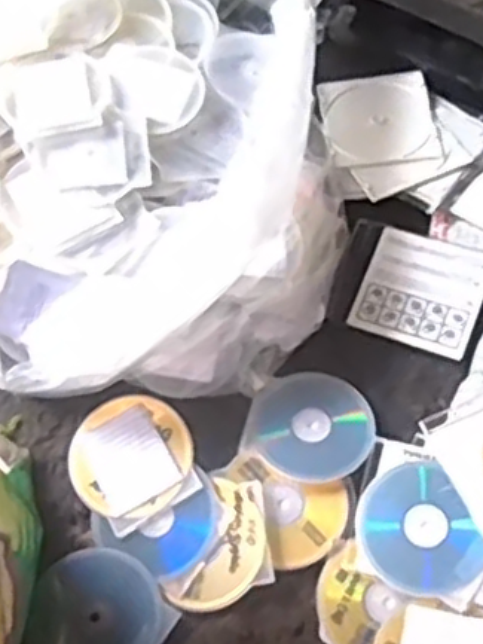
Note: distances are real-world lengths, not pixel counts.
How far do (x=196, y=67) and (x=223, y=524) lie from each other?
0.503m

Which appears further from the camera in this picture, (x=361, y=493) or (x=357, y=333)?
(x=357, y=333)

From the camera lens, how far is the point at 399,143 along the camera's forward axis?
0.988m

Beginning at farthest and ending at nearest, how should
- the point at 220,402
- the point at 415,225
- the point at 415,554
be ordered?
1. the point at 415,225
2. the point at 220,402
3. the point at 415,554

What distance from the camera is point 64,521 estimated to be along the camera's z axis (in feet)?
2.720

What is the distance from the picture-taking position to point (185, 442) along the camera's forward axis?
84.6 centimetres

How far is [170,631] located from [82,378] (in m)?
0.239

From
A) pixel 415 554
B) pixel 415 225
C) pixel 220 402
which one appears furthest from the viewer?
pixel 415 225

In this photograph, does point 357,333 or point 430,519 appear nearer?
point 430,519

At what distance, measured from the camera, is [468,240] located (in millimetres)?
946

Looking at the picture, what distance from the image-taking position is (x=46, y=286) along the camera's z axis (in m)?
0.874

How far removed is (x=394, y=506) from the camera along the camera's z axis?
0.812 metres

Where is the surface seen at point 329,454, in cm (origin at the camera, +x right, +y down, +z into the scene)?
(8.3, 12.6, 85.3)

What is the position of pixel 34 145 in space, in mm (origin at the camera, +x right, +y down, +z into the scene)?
(-220, -188, 922)

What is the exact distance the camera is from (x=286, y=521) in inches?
32.59

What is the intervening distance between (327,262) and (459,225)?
0.489ft

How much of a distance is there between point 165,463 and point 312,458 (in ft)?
0.461

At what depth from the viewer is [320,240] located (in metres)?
0.937

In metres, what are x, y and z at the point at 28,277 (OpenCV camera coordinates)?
(-0.214, -0.045, 0.875)

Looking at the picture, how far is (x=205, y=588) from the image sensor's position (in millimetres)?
798

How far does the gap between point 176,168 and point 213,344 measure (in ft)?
0.644

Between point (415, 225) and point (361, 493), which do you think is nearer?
point (361, 493)

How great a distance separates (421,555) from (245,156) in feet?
1.413
